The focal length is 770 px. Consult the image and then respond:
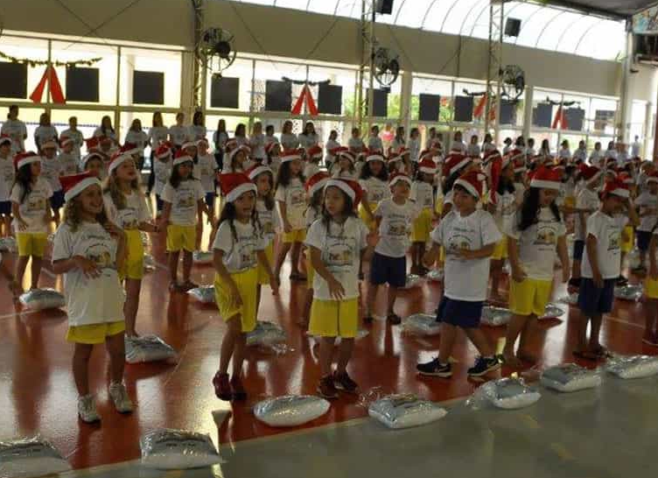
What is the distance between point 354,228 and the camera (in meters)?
5.27

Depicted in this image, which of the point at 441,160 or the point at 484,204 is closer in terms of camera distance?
the point at 484,204

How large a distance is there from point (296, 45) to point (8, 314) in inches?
614

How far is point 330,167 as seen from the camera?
12056mm

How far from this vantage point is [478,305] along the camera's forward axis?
18.8ft

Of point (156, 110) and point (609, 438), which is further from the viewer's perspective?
point (156, 110)

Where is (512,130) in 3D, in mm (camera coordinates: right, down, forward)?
(6623, -3907, 28042)

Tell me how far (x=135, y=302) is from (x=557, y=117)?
84.6 ft

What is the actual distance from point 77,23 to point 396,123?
1041cm

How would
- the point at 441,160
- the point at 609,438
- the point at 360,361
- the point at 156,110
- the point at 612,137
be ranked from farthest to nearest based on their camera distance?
the point at 612,137 → the point at 156,110 → the point at 441,160 → the point at 360,361 → the point at 609,438

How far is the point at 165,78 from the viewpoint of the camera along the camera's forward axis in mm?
19755

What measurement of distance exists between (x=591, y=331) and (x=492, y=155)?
5879 mm

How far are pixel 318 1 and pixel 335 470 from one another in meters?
19.6

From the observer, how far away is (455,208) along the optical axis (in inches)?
232

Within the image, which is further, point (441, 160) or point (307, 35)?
point (307, 35)

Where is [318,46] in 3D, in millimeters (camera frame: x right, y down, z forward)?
(-312, -5422, 21736)

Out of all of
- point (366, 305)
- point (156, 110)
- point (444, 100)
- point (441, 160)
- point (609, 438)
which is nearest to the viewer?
point (609, 438)

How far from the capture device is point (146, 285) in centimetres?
859

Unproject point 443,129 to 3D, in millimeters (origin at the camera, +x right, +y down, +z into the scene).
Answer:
(3836, -3693, 26012)

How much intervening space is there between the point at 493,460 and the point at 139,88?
16.7 meters

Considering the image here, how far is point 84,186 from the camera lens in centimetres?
460

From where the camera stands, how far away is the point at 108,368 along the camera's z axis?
5750 mm

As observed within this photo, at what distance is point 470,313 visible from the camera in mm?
5731
